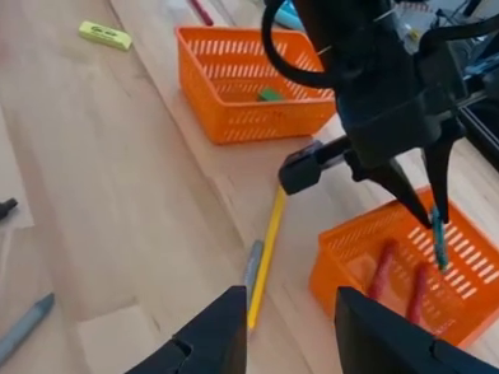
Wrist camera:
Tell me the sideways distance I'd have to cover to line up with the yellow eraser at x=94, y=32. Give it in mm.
Left: 177 mm.

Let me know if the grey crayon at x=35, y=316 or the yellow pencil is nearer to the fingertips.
The grey crayon.

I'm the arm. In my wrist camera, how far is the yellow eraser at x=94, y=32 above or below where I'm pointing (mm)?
Up: 99 mm.

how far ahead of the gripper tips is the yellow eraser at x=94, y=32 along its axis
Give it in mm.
366 mm.

